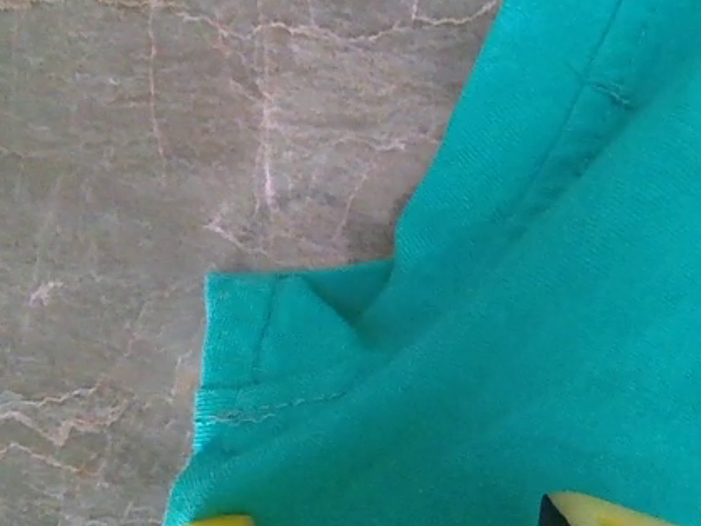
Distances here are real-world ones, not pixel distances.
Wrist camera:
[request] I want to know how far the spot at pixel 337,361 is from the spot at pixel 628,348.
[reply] 1.8 in
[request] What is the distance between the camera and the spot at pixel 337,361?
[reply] 4.2 in
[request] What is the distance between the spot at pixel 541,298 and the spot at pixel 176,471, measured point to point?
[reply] 2.7 in
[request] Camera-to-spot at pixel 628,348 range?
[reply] 4.0 in
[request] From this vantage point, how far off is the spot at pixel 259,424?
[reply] 4.2 in
